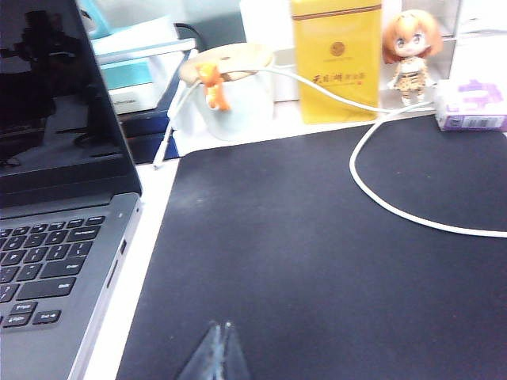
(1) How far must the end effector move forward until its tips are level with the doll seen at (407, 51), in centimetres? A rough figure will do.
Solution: approximately 32 centimetres
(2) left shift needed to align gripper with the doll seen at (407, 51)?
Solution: nope
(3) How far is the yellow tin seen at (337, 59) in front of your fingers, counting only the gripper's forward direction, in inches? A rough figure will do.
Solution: approximately 13 inches
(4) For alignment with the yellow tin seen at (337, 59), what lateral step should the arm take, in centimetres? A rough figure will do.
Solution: right: 8 centimetres
